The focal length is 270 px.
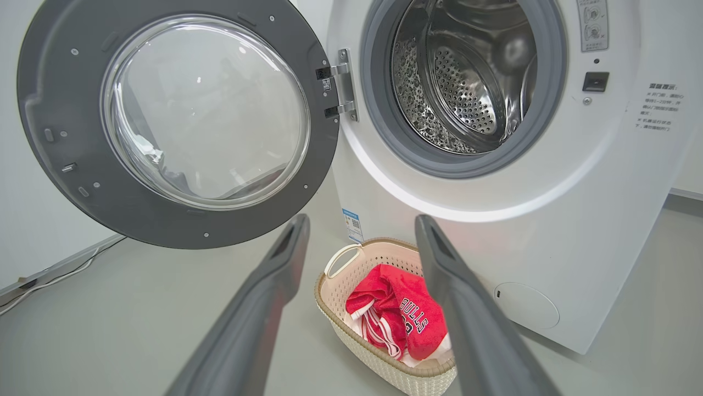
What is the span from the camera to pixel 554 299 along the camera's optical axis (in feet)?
1.398

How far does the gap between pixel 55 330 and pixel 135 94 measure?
75.4 cm

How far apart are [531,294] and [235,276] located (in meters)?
0.704

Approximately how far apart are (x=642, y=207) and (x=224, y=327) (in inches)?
16.99

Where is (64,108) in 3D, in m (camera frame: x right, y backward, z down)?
(-0.340, -0.305, -0.135)

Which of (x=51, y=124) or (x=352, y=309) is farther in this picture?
(x=352, y=309)

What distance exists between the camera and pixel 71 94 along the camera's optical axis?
0.304 meters

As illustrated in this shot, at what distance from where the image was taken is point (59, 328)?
2.224 feet

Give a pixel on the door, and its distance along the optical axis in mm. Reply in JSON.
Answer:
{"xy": [60, 137], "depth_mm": 312}

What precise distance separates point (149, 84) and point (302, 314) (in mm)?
524

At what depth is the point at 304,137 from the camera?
480 millimetres

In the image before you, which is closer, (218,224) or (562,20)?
(562,20)

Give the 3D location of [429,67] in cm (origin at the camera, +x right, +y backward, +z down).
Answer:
(13.9, -46.4, -26.7)

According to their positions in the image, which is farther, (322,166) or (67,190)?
(322,166)

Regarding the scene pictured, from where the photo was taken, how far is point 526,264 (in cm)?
42.9

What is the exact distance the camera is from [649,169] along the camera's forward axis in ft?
0.886

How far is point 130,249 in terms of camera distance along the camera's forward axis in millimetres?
953

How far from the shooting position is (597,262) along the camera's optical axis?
0.355 meters
